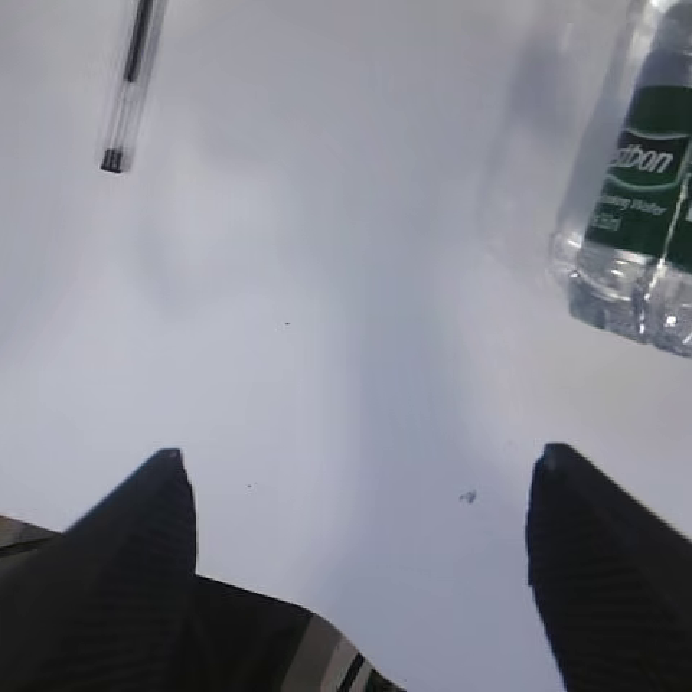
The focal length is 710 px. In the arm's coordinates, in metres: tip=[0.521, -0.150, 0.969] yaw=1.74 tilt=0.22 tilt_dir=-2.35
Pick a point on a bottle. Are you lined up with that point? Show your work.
Bottle: at (663, 270)
Where the gripper would land: (403, 276)
Error right in the picture: about 0.085 m
Error up in the picture: about 0.015 m
Picture right, in the arm's axes = (cos(yaw), sin(yaw)) = (cos(1.74), sin(1.74)) = (-0.168, 0.986)
Picture up, in the arm's axes = (-sin(yaw), cos(yaw)) = (-0.986, -0.168)
Move = error right * picture right + error up * picture up = 0.085 * (-0.168, 0.986) + 0.015 * (-0.986, -0.168) = (-0.029, 0.081) m
Target = tip + move = (0.521, -0.150) + (-0.029, 0.081) = (0.492, -0.069) m
Distance to move = sqrt((-0.029)^2 + 0.081^2) = 0.086 m
Lined up (within 0.02 m)? 0.086 >= 0.02, so no
